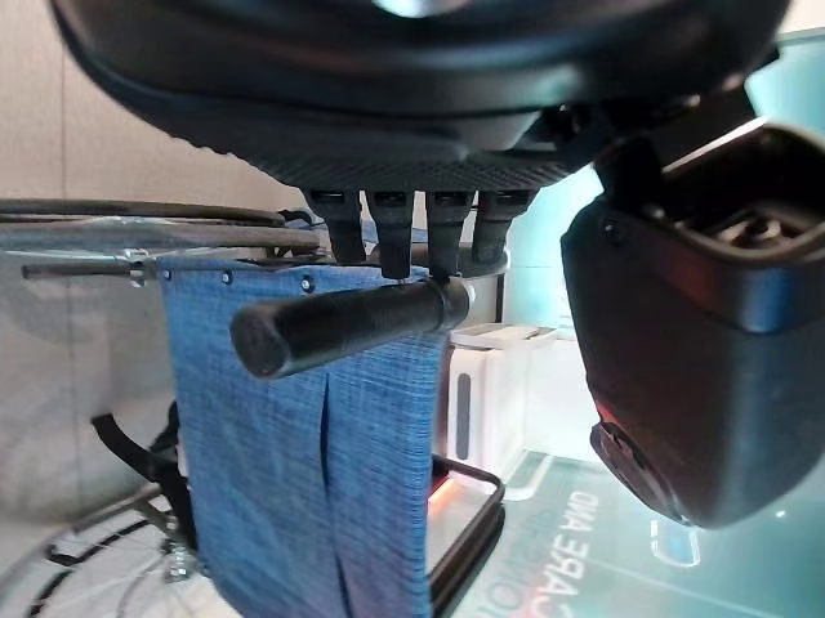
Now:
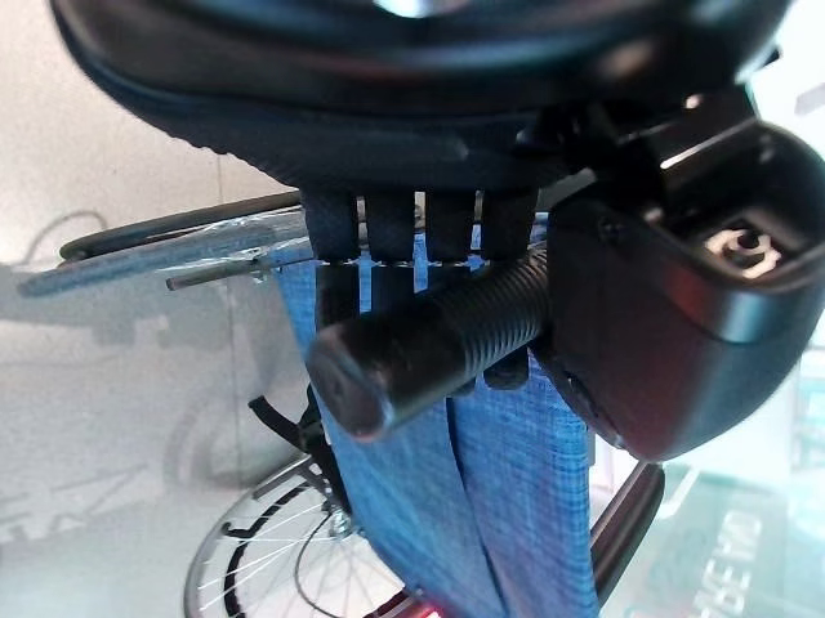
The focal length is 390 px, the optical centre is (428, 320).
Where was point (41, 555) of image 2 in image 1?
out of view
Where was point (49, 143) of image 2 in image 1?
out of view
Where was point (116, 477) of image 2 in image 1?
out of view
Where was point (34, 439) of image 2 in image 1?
out of view
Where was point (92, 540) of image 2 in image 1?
out of view
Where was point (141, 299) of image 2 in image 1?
out of view
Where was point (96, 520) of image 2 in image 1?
out of view
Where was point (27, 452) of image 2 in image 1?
out of view
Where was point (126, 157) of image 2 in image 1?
out of view
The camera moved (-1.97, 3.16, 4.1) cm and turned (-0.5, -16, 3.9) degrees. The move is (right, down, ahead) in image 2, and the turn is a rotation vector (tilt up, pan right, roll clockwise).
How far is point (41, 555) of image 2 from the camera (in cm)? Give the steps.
Match in image 1: out of view, so can't triangulate
Depth ≈ 57.2 cm
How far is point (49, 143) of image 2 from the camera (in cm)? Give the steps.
Match in image 1: out of view, so can't triangulate
Depth ≈ 55.1 cm
